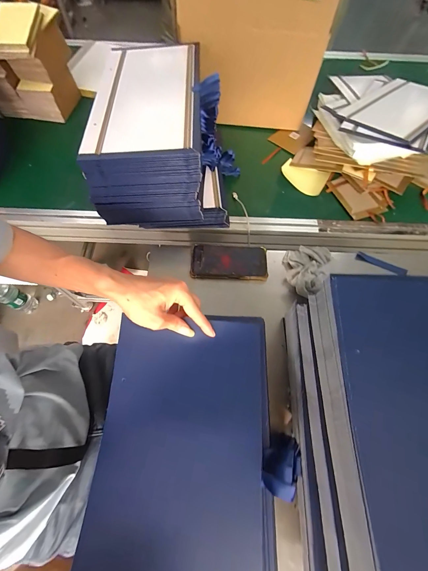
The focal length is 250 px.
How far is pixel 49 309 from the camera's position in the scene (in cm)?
127.3

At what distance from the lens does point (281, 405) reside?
464 mm

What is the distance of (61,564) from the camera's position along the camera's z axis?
0.660m

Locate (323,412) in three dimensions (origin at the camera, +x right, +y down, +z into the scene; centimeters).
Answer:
(15.2, 17.6, 35.2)

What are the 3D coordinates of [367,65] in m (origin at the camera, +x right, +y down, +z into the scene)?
(0.600, -0.858, 0.994)

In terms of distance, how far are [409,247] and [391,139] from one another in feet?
0.902

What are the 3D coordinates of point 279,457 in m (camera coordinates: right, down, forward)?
(0.083, 0.219, 0.324)

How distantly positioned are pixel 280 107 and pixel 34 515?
103.4cm

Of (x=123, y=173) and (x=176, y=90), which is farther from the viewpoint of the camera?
(x=176, y=90)

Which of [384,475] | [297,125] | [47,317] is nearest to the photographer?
[384,475]

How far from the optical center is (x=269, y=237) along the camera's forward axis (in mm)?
657

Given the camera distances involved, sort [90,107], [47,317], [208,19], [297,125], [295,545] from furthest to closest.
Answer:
1. [47,317]
2. [90,107]
3. [297,125]
4. [208,19]
5. [295,545]

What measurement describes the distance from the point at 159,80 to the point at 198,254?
26.78 inches

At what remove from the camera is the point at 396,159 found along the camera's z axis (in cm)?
64.8

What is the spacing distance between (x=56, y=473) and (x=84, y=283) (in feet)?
0.975

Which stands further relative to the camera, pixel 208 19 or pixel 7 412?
pixel 208 19

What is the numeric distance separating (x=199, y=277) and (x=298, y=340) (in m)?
0.238

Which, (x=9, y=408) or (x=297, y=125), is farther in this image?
(x=297, y=125)

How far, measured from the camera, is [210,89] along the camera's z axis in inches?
19.54

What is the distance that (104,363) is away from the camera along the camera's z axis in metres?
0.525

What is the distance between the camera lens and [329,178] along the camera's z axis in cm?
69.8

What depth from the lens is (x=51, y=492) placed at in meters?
0.373

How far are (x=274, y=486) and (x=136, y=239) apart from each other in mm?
597
